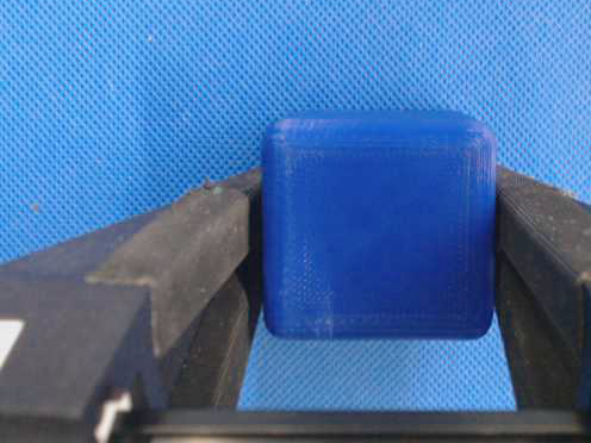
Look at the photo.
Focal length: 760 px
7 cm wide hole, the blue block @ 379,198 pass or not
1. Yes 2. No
1. Yes
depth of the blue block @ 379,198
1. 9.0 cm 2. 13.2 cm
2. 13.2 cm
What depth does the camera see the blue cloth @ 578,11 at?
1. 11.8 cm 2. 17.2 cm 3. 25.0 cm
2. 17.2 cm
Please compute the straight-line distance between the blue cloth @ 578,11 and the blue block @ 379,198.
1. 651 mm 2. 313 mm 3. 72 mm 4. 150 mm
3. 72 mm
